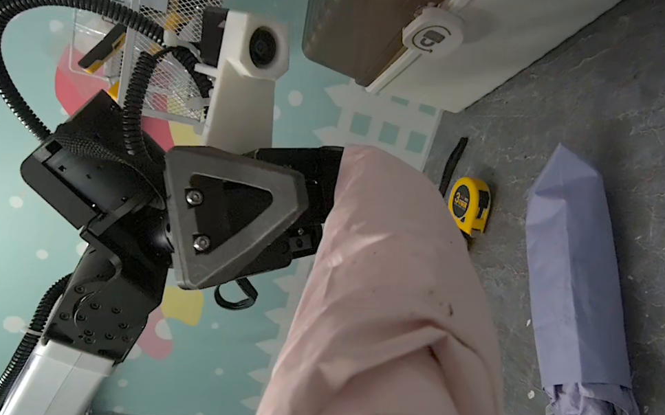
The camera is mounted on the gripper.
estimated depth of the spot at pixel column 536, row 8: 402 millimetres
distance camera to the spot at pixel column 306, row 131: 717 millimetres
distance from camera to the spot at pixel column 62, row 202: 315 millimetres
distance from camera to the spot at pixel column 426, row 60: 482 millimetres
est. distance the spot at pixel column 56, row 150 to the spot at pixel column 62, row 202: 33 millimetres
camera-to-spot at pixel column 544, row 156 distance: 446 millimetres
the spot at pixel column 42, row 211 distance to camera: 674 millimetres
